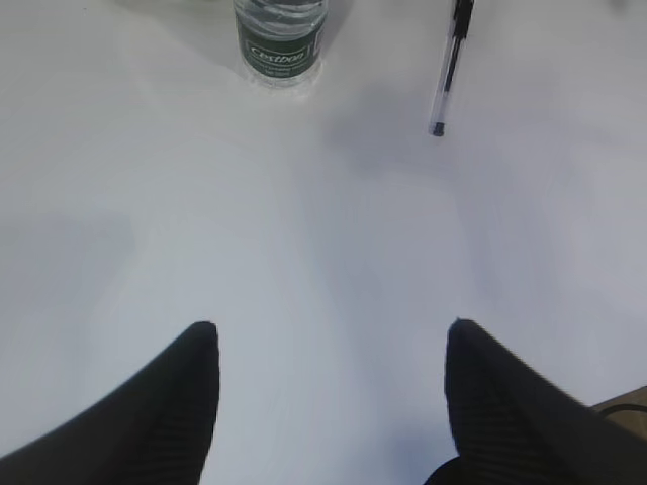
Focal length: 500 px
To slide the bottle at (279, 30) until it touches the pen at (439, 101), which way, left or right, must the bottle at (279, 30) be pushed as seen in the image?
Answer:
Right.
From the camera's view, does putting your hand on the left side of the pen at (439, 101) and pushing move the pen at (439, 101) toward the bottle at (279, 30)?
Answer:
No.
